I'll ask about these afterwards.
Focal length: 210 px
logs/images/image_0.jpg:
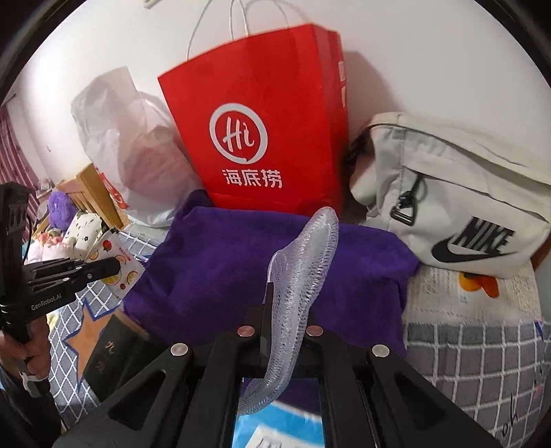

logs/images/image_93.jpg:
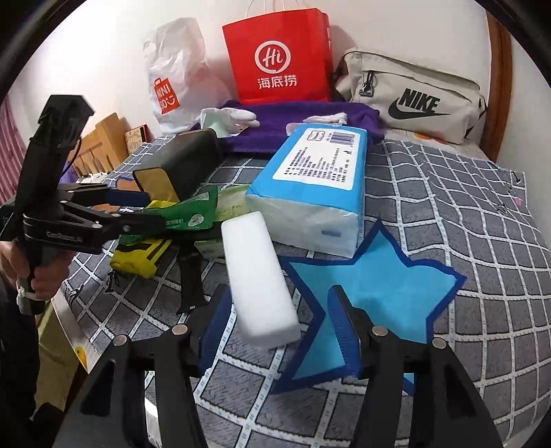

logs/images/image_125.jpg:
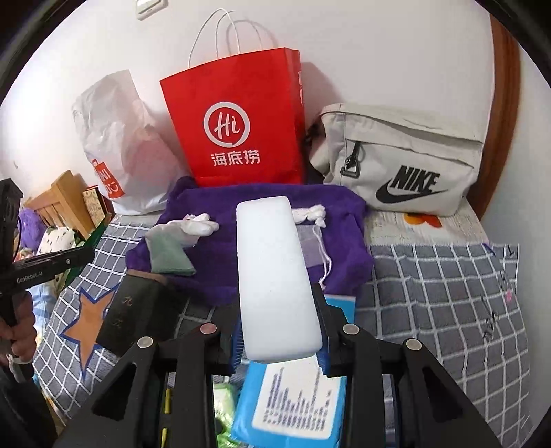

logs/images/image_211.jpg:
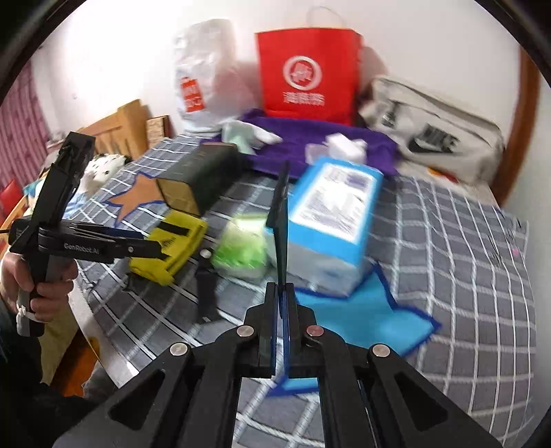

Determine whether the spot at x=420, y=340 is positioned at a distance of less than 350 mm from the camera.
Yes
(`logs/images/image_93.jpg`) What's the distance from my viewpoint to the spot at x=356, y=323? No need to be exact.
79 mm
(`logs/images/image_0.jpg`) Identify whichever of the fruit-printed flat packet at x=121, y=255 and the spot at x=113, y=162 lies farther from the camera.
The spot at x=113, y=162
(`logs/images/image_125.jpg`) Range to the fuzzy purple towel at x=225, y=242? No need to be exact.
334 mm
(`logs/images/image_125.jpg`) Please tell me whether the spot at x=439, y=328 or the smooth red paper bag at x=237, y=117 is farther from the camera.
The smooth red paper bag at x=237, y=117
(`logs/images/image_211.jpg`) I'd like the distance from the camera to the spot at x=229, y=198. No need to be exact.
313 mm
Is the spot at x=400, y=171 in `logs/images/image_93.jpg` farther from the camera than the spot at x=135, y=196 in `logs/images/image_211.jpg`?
No
